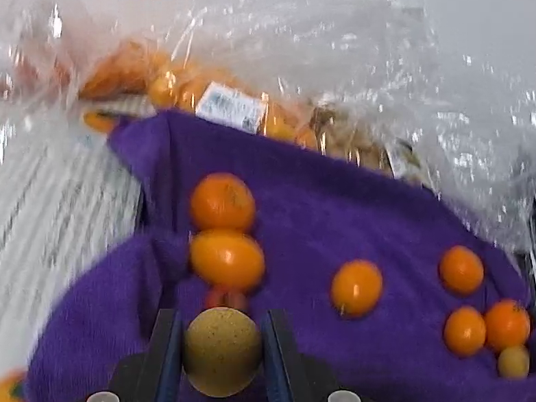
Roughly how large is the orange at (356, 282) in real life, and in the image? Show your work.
Actual size ≈ 3.5 cm
Edge pixels: (356, 260), (356, 317)
Apparent size = 317 - 260 = 57 px
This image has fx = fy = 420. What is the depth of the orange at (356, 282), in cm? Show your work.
Distance = focal length * actual size / apparent size = 420 * 3.5 / 57 = 25.8 cm
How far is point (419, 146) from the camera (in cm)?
38.2
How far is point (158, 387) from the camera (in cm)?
8.3
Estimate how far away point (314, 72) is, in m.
0.412
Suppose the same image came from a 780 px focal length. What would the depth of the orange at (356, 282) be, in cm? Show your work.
Distance = focal length * actual size / apparent size = 780 * 3.5 / 57 = 47.9 cm
